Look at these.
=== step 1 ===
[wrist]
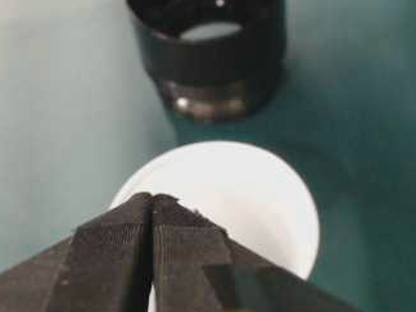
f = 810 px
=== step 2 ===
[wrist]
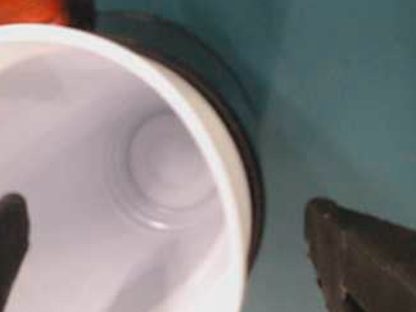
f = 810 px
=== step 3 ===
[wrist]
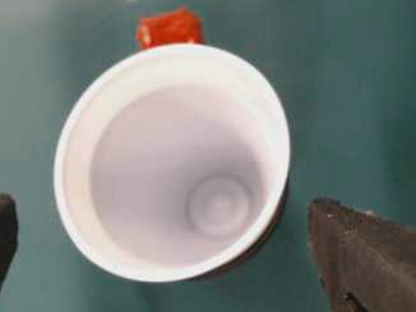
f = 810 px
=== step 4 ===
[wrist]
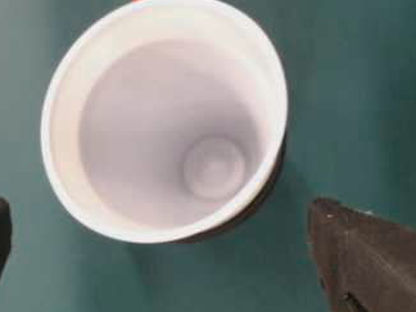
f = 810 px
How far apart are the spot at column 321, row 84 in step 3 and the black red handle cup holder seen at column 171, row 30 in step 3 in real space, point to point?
Straight line: 8.8 cm.

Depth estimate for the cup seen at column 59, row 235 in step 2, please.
I'd estimate 18.8 cm.

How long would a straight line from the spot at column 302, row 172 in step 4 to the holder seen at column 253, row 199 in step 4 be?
I get 8.3 cm.

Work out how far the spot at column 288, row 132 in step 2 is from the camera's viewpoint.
That's 22.0 cm.

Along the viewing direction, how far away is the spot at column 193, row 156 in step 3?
Roughly 31.3 cm.

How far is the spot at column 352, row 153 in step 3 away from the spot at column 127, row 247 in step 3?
Around 11.5 cm, point to point.

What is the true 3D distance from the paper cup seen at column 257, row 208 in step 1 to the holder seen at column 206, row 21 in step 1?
It comes to 9.8 cm.

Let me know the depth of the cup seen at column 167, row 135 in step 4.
Maybe 30.3 cm.

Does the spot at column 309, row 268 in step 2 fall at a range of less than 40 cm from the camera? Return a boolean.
true

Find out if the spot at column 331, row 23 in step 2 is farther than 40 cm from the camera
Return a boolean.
false

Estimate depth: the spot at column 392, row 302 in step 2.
It's roughly 8.6 cm from the lens.

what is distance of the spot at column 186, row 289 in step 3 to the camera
About 33.1 cm from the camera.

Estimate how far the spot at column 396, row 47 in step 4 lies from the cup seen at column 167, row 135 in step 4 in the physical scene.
Estimated: 10.3 cm.

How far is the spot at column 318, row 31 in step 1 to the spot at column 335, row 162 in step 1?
That's roughly 8.1 cm.

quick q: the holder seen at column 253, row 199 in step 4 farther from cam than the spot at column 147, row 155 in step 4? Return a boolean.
false

